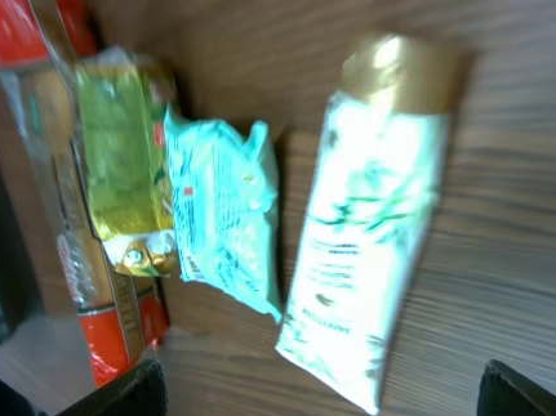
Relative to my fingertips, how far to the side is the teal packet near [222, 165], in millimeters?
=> It's 57 mm left.
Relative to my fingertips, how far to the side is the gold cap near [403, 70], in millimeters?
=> It's 31 mm right.
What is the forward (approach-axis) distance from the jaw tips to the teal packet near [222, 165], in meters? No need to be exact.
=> It's 0.16 m.
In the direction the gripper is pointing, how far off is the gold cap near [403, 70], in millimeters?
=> Approximately 99 mm.
